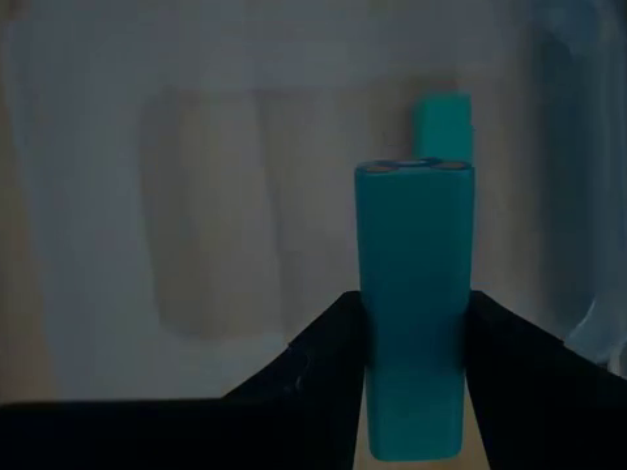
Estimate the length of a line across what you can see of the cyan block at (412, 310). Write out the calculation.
True size ~ 2.0 cm
Edge pixels: (366, 310), (464, 310)
Apparent size = 464 - 366 = 98 px
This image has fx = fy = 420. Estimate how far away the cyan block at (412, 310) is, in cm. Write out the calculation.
Distance = focal length * true size / apparent size = 420 * 2.0 / 98 = 8.6 cm
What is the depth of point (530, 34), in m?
0.199
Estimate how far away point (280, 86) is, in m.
0.184
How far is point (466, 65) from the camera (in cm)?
19.6
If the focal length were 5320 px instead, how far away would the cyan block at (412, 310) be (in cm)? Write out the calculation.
Distance = focal length * true size / apparent size = 5320 * 2.0 / 98 = 108.6 cm
